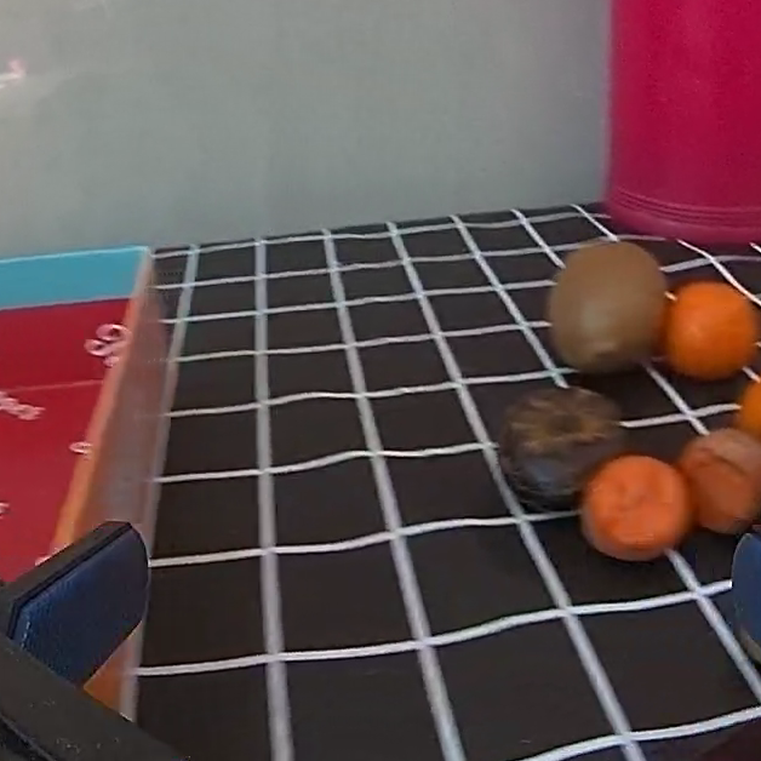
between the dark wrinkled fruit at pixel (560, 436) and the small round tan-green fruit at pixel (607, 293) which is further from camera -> The small round tan-green fruit.
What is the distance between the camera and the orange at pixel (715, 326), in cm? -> 33.6 centimeters.
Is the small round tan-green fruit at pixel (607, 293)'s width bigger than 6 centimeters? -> No.
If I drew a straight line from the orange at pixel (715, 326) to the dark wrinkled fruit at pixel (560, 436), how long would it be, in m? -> 0.099 meters.
